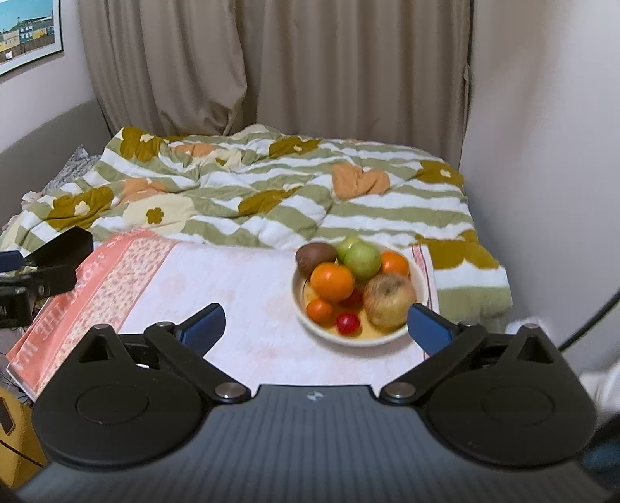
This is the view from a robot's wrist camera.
The camera sees the pink-and-white cloth at a depth of 42.0 cm.
The yellowish-red apple at pixel (x=388, y=301) lies at a distance from the large orange at pixel (x=332, y=281) of about 7.5 cm.
The large orange at pixel (x=332, y=281) is roughly 5.9 cm across.
The distance separating the small orange at pixel (x=320, y=312) and the small red fruit at pixel (x=348, y=323) is roughly 3.9 cm.
Side to side, the width of the green apple at pixel (x=362, y=260) is about 5.1 cm.
